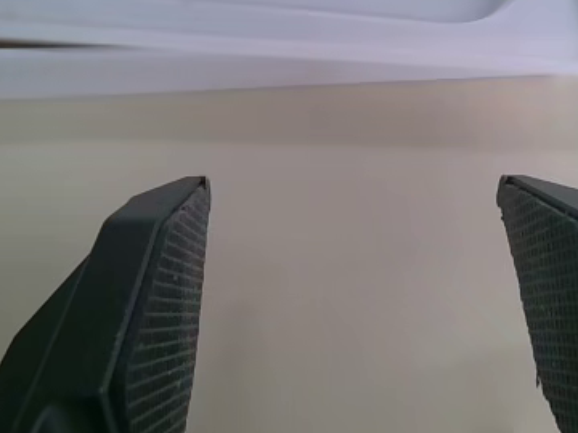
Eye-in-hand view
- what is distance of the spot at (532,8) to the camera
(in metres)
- 0.176 metres
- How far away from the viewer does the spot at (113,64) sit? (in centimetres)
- 12.8 centimetres
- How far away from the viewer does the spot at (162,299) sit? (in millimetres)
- 72 millimetres
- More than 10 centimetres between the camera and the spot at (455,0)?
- Yes
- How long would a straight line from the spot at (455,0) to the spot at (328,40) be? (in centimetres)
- 6.4 centimetres
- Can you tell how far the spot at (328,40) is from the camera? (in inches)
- 5.6 inches
